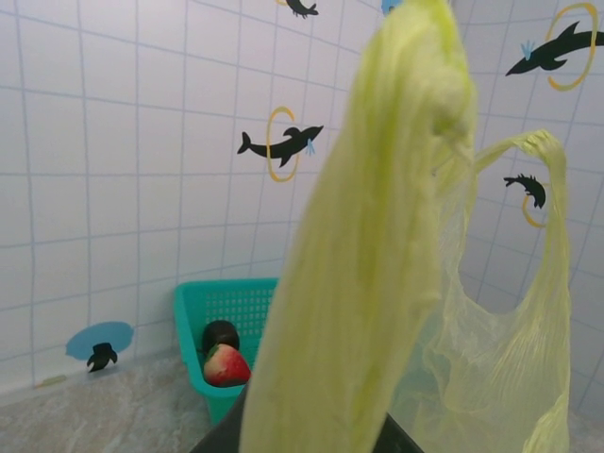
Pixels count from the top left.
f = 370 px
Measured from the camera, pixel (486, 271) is 29 in away.
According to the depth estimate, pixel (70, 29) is 16 in from the camera.
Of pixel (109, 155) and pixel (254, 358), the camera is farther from pixel (254, 358).
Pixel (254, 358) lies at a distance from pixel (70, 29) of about 20 in.
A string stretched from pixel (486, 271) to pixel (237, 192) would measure 21 in.
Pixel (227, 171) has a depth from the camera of 23 in.
